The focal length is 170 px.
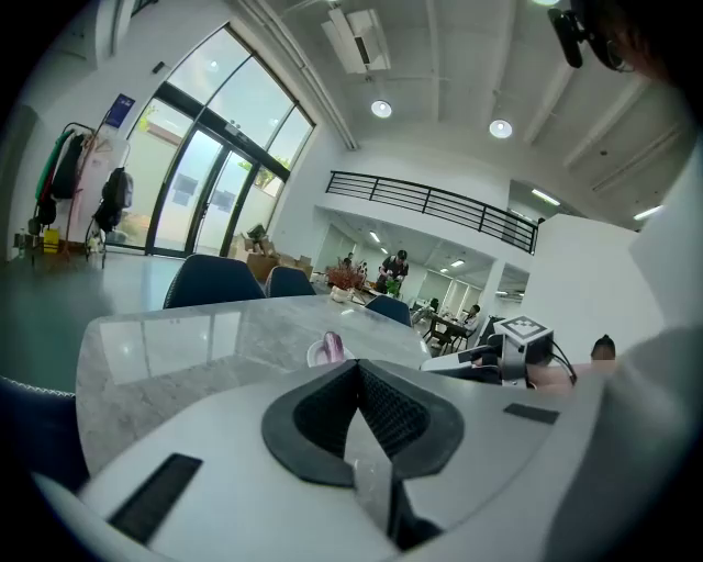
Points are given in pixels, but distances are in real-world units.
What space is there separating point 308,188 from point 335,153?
5.439 feet

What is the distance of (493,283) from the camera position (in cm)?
319.5

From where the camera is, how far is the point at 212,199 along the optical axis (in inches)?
96.03

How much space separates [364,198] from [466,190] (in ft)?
9.222

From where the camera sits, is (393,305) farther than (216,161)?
No

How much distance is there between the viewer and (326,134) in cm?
391.6

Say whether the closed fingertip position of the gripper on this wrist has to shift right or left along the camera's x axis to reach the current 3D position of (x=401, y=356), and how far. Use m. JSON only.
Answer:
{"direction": "right", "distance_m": 0.164}

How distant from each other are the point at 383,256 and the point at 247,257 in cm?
546.2

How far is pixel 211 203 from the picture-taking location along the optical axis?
8.070ft

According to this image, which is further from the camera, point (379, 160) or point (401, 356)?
point (379, 160)

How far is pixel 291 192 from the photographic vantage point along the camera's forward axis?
3.845 metres

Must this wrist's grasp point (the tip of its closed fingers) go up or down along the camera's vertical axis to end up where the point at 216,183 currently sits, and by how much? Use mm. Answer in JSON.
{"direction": "up", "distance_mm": 1883}

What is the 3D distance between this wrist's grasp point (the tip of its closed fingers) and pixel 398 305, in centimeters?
134.6

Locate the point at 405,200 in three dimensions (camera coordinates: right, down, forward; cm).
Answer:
(138.9, -209.2, 407.4)

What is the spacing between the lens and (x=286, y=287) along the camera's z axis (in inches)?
34.46

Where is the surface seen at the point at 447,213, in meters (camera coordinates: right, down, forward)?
(2.371, -1.649, 3.710)

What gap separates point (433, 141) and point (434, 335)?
5.280 meters

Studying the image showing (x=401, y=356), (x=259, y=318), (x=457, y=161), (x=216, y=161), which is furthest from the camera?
(x=457, y=161)

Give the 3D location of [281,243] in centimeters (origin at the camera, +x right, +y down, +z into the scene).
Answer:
(-191.7, -94.5, 415.8)

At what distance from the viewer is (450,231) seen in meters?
3.499

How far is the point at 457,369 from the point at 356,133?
6710mm

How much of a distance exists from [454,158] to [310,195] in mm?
4289

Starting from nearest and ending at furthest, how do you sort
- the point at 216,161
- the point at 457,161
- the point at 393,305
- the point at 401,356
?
the point at 401,356, the point at 393,305, the point at 216,161, the point at 457,161

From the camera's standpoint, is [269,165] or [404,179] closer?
[269,165]

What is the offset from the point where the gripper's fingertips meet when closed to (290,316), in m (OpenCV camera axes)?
(-0.229, 0.081, 0.441)

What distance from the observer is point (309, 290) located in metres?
1.067

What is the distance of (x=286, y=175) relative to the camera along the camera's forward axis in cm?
371.6
